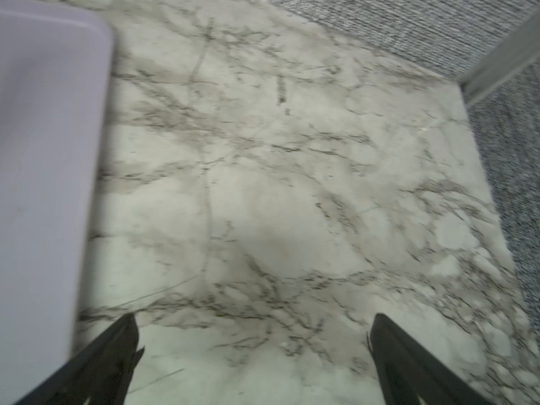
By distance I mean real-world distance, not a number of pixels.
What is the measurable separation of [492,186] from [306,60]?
33.8 centimetres

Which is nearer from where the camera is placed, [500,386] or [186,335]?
[186,335]

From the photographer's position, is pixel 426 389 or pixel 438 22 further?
pixel 438 22

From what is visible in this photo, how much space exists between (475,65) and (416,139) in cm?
23.2

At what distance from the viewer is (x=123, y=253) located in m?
0.163

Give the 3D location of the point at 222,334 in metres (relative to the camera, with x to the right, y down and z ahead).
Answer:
(-0.033, 0.085, 0.166)

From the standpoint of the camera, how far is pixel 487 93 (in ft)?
1.367

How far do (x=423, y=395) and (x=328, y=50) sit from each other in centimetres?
35.8

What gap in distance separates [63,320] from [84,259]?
0.112 ft

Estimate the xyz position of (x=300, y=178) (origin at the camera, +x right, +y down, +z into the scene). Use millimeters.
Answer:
(29, -22, 234)

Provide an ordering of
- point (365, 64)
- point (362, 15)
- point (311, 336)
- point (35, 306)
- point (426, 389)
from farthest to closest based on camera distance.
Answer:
point (362, 15) → point (365, 64) → point (311, 336) → point (35, 306) → point (426, 389)

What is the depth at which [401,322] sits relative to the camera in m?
0.213

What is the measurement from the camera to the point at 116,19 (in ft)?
0.771

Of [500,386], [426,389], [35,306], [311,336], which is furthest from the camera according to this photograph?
[500,386]

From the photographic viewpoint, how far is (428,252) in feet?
0.820

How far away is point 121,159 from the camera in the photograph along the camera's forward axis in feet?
0.606

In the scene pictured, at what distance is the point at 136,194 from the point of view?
18.0 cm

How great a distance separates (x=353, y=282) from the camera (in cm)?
21.2

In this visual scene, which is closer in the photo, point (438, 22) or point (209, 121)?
point (209, 121)

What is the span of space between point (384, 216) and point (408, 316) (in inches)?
3.37

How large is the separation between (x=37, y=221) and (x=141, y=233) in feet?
0.212

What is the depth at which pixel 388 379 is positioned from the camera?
0.281ft

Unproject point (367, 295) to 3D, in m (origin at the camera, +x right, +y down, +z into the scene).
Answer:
(0.083, 0.074, 0.212)
